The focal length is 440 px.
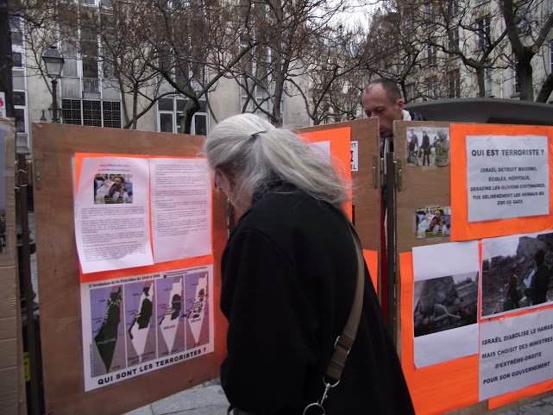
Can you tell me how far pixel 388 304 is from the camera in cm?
229

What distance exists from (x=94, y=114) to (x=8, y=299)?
26.8m

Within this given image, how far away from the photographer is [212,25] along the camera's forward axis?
1074 cm

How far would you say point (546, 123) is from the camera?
15.9 ft

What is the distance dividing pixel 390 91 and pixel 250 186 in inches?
76.0

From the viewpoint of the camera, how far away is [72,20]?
11.9 metres

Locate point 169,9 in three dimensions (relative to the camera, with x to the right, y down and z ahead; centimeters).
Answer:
(-257, -475, 1061)

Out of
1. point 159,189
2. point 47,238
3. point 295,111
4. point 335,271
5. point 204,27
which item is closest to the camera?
point 335,271

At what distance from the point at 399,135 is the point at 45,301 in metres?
1.82

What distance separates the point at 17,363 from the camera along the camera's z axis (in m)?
1.88

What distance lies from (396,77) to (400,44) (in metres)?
1.35

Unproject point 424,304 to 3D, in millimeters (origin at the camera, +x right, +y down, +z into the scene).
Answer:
(770, 506, 2289)

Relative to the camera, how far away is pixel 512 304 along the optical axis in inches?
98.7

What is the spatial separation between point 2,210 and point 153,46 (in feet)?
32.7

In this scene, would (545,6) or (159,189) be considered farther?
(545,6)

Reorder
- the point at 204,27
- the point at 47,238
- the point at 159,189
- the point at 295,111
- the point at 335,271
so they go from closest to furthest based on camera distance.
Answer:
the point at 335,271
the point at 47,238
the point at 159,189
the point at 204,27
the point at 295,111

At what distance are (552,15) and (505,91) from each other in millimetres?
16875

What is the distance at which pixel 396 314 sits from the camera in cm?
225

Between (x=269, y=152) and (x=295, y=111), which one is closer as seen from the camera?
(x=269, y=152)

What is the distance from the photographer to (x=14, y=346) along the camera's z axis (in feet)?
6.15

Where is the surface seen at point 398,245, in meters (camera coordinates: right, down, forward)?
(0.61, 0.19, 2.21)

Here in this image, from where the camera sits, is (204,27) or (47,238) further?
(204,27)

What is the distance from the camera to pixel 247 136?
1364mm
